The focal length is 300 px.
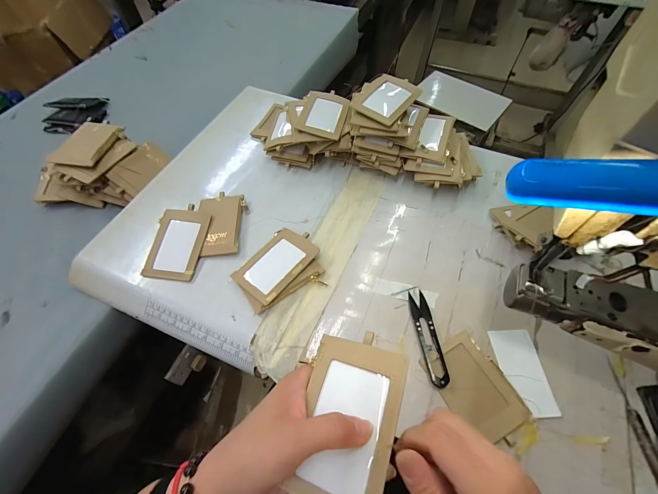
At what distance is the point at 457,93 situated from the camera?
1.301 meters

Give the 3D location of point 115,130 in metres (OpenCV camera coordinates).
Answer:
(-0.380, -0.208, 0.535)

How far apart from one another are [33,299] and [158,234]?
21.3 centimetres

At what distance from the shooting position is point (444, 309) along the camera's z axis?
0.408 m

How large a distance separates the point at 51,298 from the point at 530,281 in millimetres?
633

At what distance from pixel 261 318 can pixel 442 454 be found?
0.269 m

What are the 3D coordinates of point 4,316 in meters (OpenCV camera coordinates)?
(-0.473, 0.101, 0.439)

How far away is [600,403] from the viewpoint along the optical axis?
35.0 cm

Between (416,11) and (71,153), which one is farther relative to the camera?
(416,11)

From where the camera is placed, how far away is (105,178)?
0.515 m

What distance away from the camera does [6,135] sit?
2.222 feet

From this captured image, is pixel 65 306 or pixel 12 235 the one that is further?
pixel 12 235

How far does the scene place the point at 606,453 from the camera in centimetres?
32.8

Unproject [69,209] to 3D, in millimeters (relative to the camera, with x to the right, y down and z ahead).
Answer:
(-485, -70, 564)

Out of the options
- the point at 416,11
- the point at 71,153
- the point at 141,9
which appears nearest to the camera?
the point at 71,153

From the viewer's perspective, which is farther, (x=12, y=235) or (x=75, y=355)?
(x=12, y=235)

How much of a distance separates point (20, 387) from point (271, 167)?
0.468 metres

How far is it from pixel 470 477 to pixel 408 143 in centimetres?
42.4

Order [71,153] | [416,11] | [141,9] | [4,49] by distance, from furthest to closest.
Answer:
[141,9] → [416,11] → [4,49] → [71,153]

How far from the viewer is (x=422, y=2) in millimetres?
1517

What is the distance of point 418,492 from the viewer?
189 millimetres

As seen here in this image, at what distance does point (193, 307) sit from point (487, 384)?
38.5 cm

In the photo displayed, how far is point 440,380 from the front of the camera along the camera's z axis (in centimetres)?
35.5
